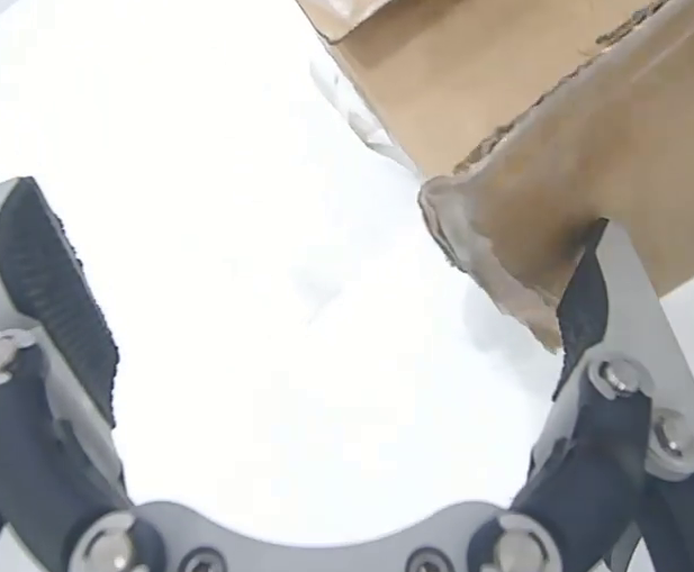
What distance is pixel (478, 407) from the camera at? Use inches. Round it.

Looking through the camera, pixel (478, 407) is about 14 inches away.

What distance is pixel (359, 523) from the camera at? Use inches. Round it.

Looking through the camera, pixel (359, 523) is about 15 inches away.

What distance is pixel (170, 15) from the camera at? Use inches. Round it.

Looking through the camera, pixel (170, 15) is about 17 inches away.

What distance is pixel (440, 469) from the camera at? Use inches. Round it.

Looking through the camera, pixel (440, 469) is about 14 inches away.

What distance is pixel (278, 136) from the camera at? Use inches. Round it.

Looking through the camera, pixel (278, 136) is about 16 inches away.

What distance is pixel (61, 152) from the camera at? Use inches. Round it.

Looking through the camera, pixel (61, 152) is about 19 inches away.

